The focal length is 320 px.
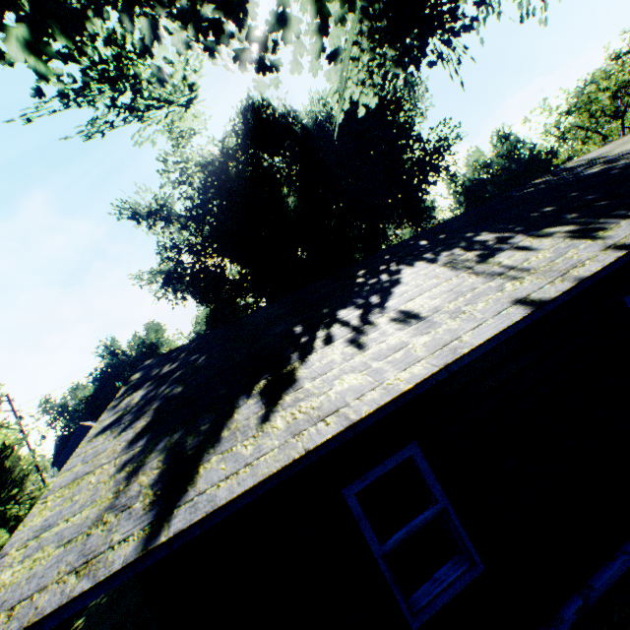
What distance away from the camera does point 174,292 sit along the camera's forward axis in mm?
25203

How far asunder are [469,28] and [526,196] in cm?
431

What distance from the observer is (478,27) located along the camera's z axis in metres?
11.4

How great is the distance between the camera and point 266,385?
11.8 ft

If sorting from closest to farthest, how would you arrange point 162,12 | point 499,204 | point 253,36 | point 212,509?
point 212,509 → point 253,36 → point 162,12 → point 499,204

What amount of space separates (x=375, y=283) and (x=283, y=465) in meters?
4.57

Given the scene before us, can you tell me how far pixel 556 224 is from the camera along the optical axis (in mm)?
4969

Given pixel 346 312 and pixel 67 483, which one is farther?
pixel 346 312

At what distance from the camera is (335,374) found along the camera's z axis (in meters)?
3.16

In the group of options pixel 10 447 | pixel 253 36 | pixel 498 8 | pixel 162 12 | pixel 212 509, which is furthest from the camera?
pixel 10 447

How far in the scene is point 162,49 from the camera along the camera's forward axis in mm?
9891

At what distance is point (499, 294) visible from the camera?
338 cm

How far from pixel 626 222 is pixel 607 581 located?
429 centimetres

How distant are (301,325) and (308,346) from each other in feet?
3.87

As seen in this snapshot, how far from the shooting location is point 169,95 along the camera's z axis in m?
10.6

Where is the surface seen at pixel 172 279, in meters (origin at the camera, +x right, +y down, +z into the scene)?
(-10.44, -2.64, 23.12)

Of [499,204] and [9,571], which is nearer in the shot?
[9,571]

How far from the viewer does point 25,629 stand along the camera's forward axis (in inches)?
70.7

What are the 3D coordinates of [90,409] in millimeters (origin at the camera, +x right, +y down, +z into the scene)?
(-46102, 19268, 64562)

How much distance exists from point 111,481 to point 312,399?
2020 mm

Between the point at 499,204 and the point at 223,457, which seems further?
the point at 499,204

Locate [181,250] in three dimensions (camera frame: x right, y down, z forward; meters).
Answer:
(-10.55, -5.10, 24.91)

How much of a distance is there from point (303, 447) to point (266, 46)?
466cm
